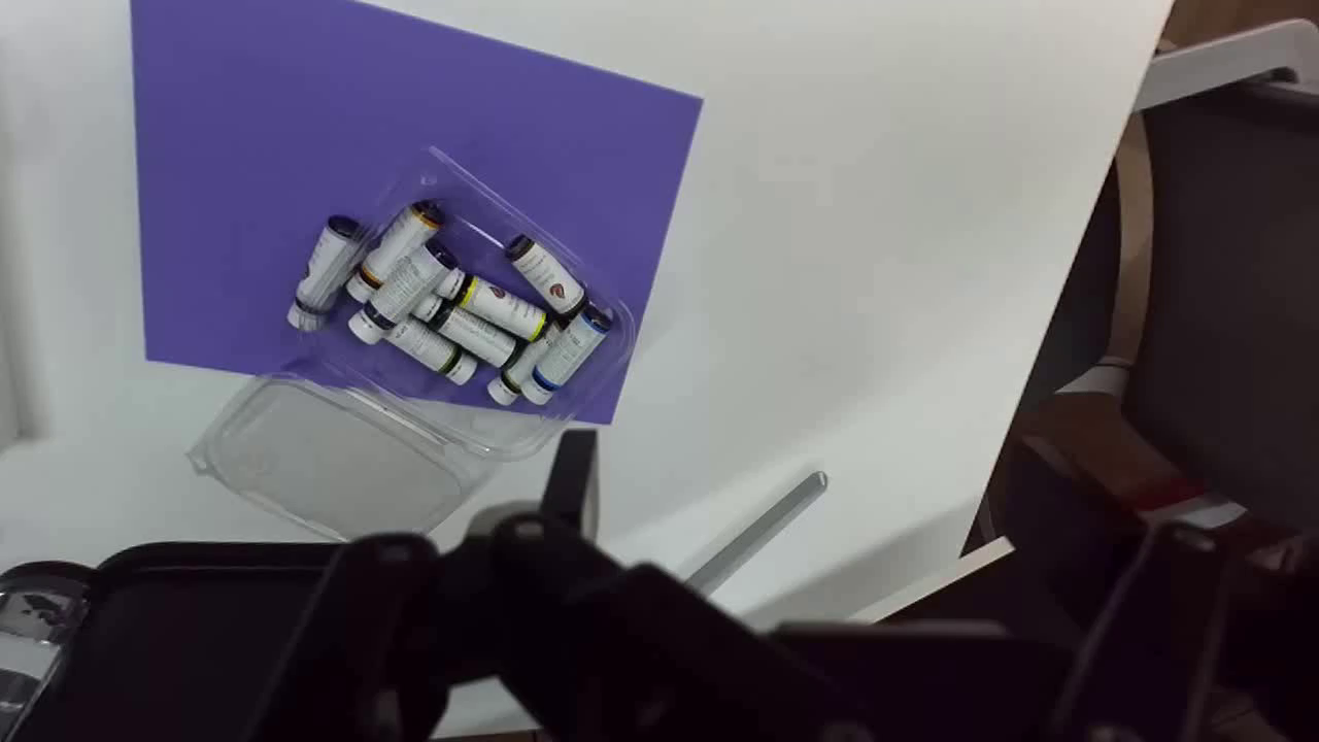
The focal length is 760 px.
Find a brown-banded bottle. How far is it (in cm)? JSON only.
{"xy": [546, 275], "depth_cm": 50.5}
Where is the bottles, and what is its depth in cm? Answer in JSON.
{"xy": [497, 308], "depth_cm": 51.1}
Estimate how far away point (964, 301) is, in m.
0.607
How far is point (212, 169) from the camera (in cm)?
46.1
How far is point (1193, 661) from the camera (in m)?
0.084
